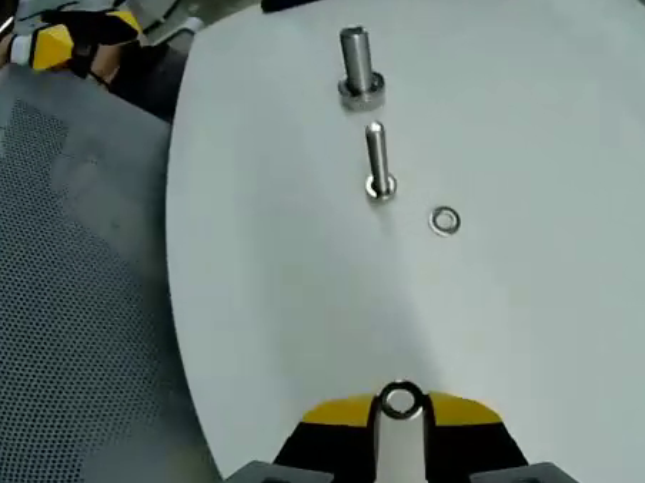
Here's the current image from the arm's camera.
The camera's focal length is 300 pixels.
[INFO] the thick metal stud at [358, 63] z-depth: 19 centimeters
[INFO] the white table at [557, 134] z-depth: 18 centimeters
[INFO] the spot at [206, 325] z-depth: 19 centimeters
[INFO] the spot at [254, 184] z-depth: 22 centimeters
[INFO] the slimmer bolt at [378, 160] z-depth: 15 centimeters
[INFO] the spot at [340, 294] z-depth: 17 centimeters
